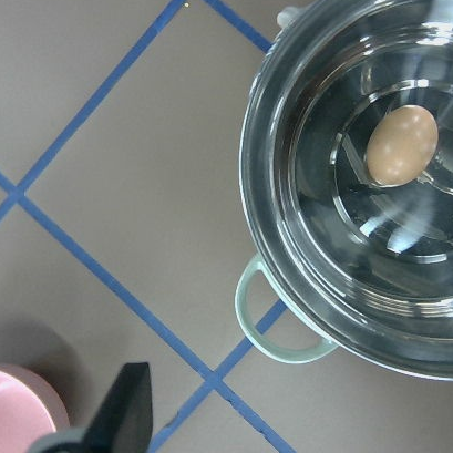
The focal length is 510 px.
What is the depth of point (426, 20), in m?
0.341
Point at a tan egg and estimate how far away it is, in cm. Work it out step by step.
Pixel: (402, 143)
Endpoints: (376, 181), (426, 109)
Apparent size = √((426 - 376)² + (181 - 109)²) = 88 px
Real size ≈ 5.9 cm
Distance = focal length · real size / apparent size = 510 · 5.9 / 88 = 34.2 cm
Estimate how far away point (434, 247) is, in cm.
38.0
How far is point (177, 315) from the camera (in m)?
0.436
